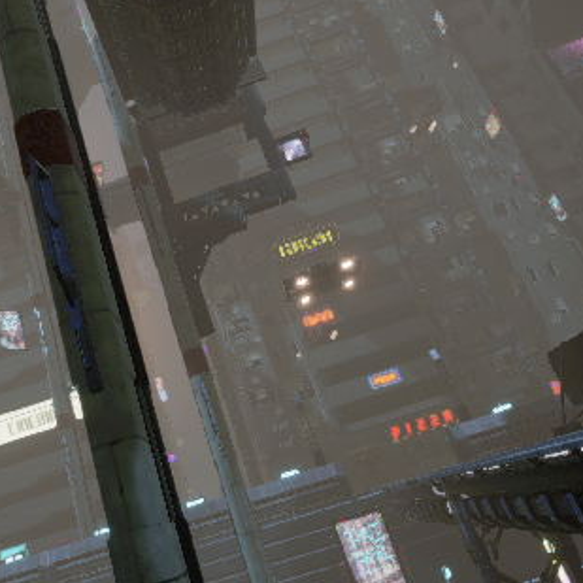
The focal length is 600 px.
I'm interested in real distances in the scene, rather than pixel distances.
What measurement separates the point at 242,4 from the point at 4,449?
39.3 meters

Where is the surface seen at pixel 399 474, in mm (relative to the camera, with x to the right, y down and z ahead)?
(7455, 13510, 46881)

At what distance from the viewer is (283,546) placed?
109ft

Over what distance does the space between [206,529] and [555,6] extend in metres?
51.3

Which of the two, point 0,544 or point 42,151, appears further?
point 0,544

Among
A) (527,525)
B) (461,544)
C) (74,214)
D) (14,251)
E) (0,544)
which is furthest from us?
(14,251)

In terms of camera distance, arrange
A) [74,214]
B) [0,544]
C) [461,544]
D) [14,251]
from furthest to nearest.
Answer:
[14,251], [0,544], [461,544], [74,214]

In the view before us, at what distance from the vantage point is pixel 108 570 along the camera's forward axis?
32861 millimetres

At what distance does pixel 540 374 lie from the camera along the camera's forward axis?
4963cm

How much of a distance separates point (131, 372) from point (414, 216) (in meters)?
45.6

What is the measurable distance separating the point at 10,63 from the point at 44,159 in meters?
2.14

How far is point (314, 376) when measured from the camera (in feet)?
161

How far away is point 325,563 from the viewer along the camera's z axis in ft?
109

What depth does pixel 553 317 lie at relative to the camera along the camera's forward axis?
5104cm

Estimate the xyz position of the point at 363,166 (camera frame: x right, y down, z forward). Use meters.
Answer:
(5.53, -10.49, 53.09)

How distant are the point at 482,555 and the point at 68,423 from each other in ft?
87.9

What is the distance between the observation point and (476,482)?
17828mm

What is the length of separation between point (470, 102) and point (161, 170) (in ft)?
125

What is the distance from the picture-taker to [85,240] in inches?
336

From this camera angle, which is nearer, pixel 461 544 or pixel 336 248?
pixel 461 544

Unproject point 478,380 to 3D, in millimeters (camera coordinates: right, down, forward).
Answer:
(13579, 6750, 49547)

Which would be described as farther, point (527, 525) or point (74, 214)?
point (527, 525)

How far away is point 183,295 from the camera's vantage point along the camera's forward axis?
81.9 ft
